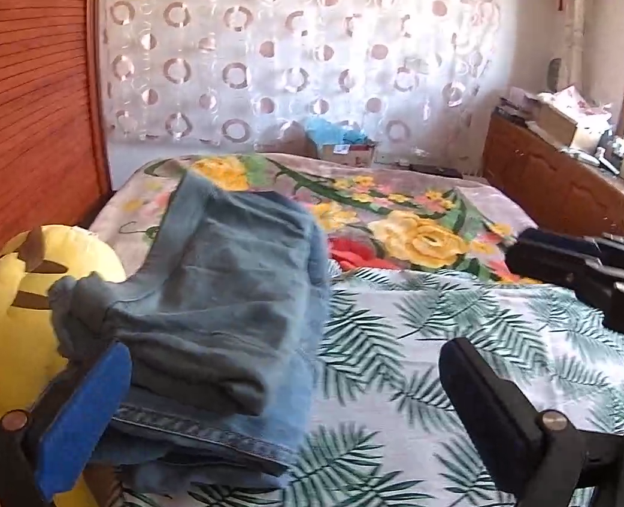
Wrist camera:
Point column 332, row 173 sits 138.3 cm from the camera.
In this image, the depth of point column 70, row 24 is roughly 66.2 cm.
The distance separating point column 491, row 409 and point column 332, row 173 is roughly 134.8 cm.
